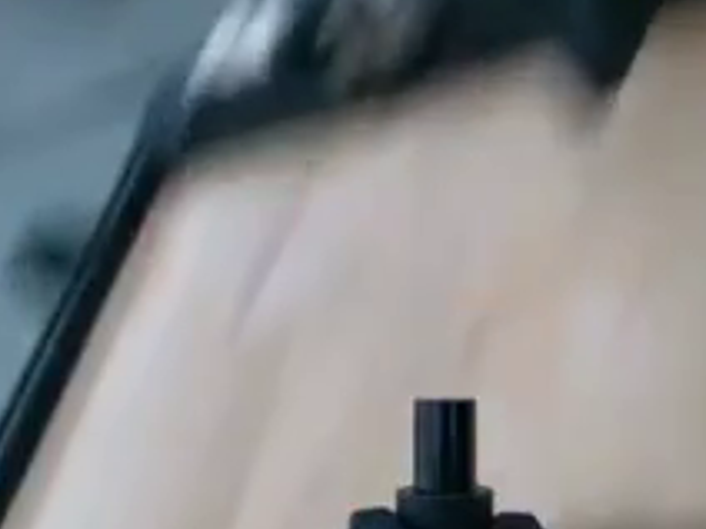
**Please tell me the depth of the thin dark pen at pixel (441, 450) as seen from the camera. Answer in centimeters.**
10.4cm

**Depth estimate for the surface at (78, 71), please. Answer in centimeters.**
343.8cm

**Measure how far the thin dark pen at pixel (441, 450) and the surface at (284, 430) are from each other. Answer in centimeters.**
38.9cm

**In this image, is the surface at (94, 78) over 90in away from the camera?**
Yep

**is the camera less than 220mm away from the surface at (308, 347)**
Nope

